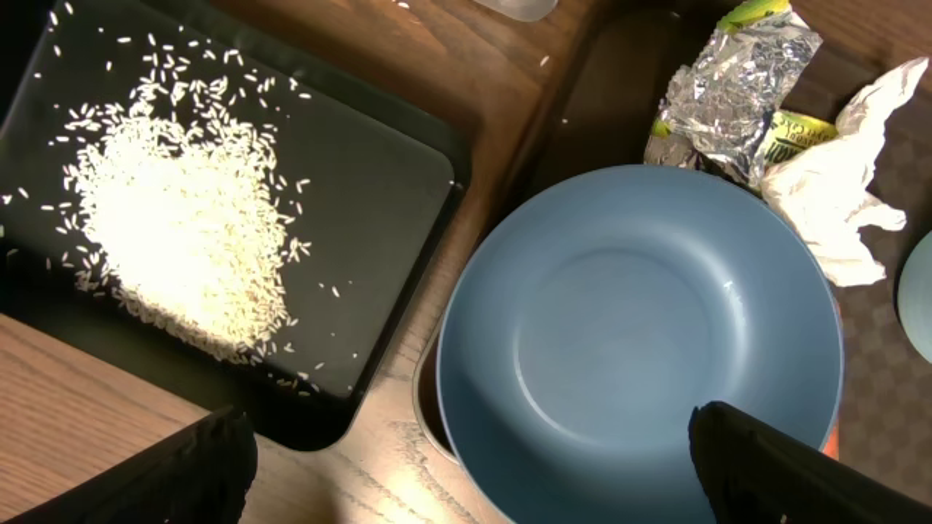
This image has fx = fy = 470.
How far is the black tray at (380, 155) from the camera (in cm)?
25.9
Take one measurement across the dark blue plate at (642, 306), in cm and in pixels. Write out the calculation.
True size: about 19.7 cm
Edges: (440, 344), (840, 344)
Size in pixels = 840 - 440 = 400 px
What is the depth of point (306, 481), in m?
0.289
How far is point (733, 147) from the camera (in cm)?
24.6
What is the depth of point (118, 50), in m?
0.266
